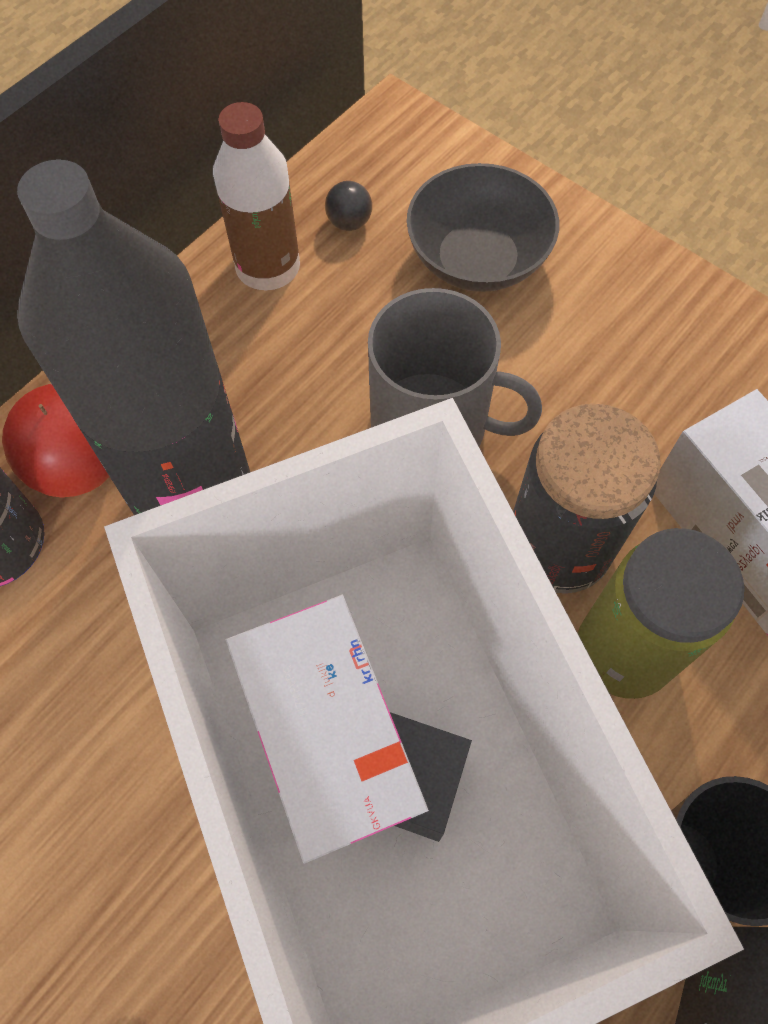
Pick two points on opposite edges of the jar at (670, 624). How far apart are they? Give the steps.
Real span: about 6.5 cm
Edges: (620, 565), (698, 656)
Apparent span = sqrt((698 - 620)^2 + (656 - 565)^2) = 120 px
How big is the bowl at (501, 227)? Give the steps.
Real span: about 12.0 cm
Edges: (407, 227), (558, 227)
Apparent span = 558 - 407 = 151 px
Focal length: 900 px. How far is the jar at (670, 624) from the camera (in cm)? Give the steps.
Distance from the camera = focal length * real span / apparent span = 900 * 6.5 / 120 = 48.8 cm
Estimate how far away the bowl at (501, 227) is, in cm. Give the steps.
Distance from the camera = focal length * real span / apparent span = 900 * 12.0 / 151 = 71.5 cm
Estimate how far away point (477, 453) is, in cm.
48.9
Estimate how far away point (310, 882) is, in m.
0.555
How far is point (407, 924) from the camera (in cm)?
54.5
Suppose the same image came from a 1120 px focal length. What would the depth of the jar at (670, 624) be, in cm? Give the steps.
Distance from the camera = focal length * real span / apparent span = 1120 * 6.5 / 120 = 60.7 cm
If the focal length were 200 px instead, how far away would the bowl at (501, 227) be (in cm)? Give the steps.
Distance from the camera = focal length * real span / apparent span = 200 * 12.0 / 151 = 15.9 cm
